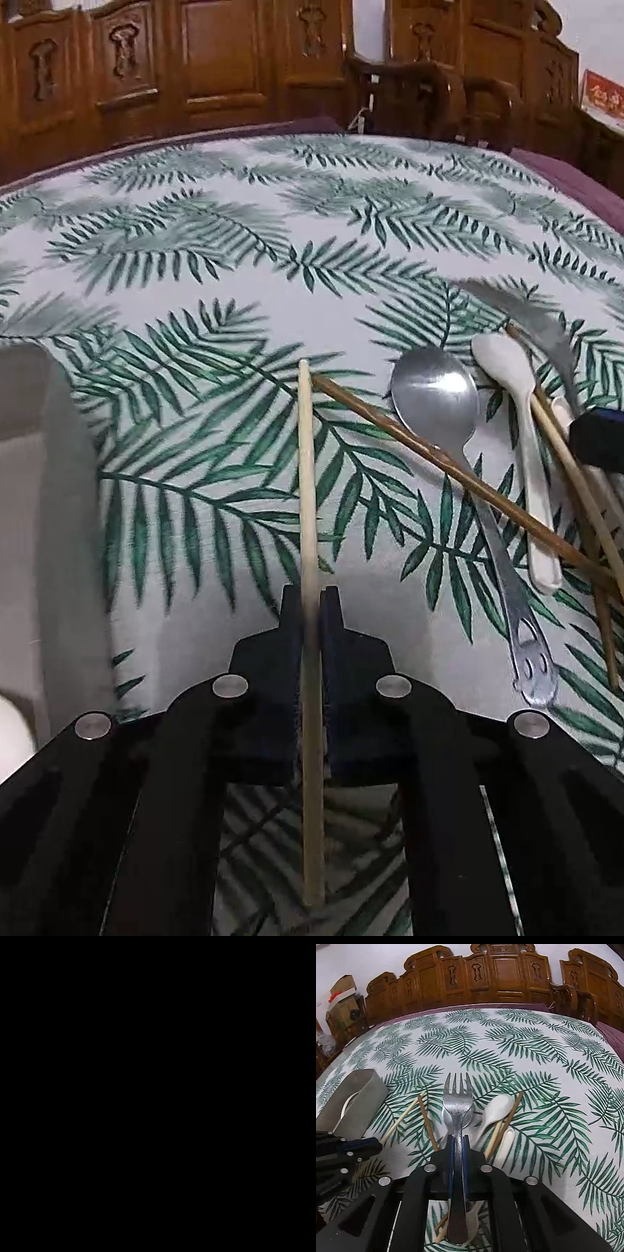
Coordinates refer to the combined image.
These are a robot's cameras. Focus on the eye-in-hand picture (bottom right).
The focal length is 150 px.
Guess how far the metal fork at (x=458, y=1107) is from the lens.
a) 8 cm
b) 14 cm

b) 14 cm

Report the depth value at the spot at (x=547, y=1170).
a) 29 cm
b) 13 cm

b) 13 cm

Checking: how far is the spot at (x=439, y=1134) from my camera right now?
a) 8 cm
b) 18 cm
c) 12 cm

b) 18 cm

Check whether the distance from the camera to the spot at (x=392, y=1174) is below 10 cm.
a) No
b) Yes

a) No

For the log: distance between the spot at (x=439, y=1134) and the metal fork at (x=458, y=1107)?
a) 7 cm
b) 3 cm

a) 7 cm

